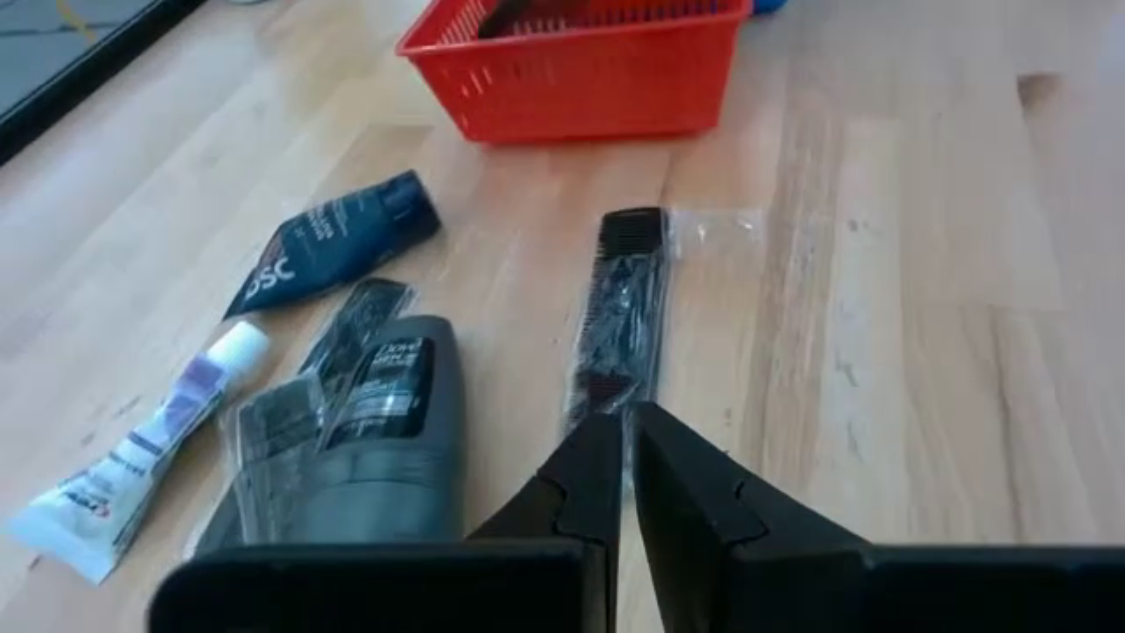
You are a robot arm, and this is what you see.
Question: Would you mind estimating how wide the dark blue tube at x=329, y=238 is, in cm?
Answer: 3.8 centimetres

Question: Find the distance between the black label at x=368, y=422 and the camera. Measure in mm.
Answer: 164 millimetres

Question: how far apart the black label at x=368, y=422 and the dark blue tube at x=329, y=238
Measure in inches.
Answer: 4.6 inches

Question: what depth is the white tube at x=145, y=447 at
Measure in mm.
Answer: 205 millimetres

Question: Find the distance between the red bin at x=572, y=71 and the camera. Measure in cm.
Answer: 23.9 centimetres

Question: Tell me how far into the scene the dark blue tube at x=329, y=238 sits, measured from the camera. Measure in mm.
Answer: 247 millimetres

